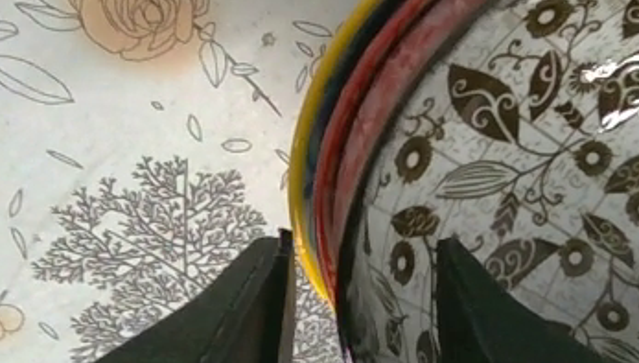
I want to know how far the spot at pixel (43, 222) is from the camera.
Roughly 21 cm from the viewpoint.
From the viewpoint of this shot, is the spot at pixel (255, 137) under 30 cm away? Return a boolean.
True
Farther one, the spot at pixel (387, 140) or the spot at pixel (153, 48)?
That would be the spot at pixel (153, 48).
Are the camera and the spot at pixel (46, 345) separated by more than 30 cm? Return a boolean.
False
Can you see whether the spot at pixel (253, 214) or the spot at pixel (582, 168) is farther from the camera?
That's the spot at pixel (253, 214).
